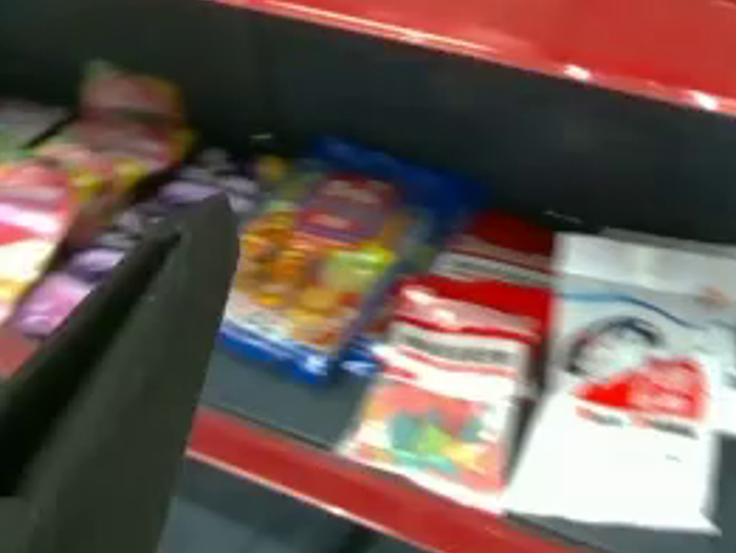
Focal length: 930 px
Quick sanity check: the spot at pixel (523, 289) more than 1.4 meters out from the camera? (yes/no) No.
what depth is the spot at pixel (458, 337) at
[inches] 27.4 inches.
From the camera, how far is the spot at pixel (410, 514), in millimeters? 662 millimeters.
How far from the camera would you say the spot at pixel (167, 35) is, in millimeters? 926 millimeters.
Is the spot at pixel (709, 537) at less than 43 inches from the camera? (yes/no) Yes.
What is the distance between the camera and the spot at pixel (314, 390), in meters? 0.726 meters.
